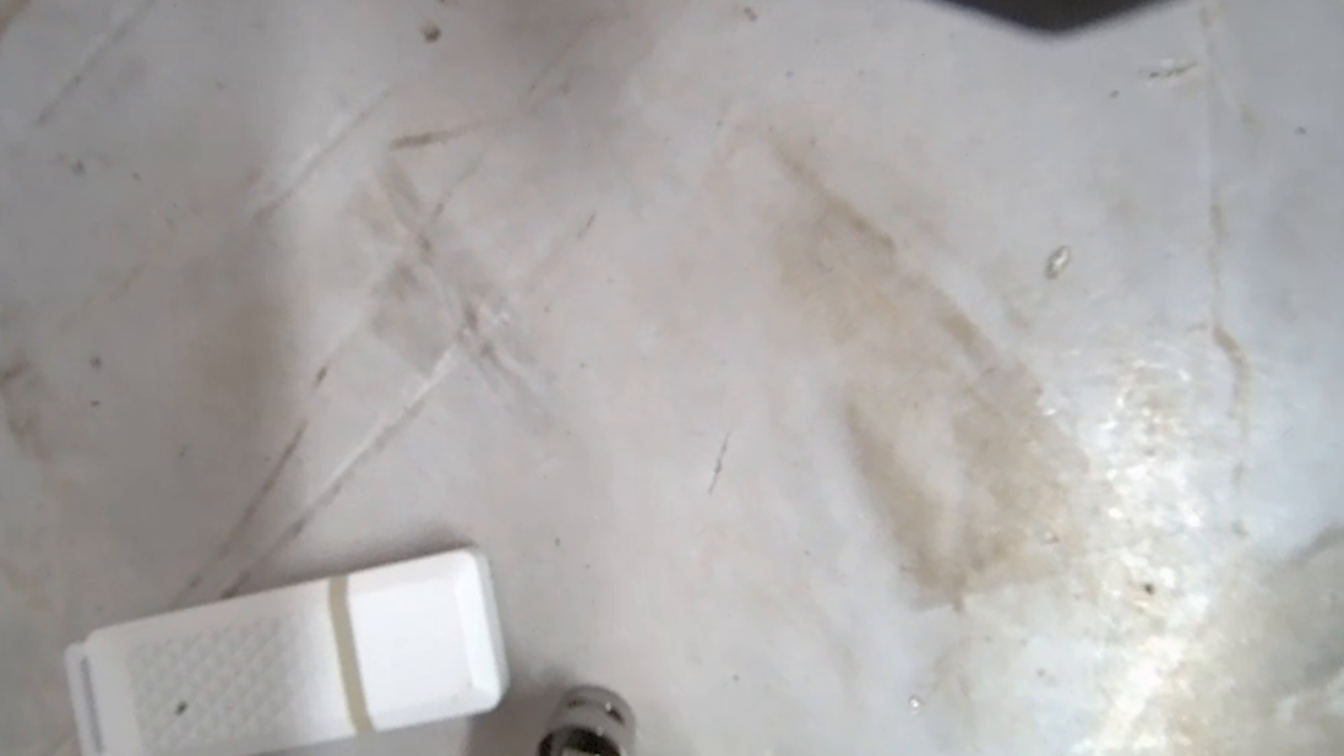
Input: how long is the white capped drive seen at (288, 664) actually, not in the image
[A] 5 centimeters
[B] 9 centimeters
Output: A
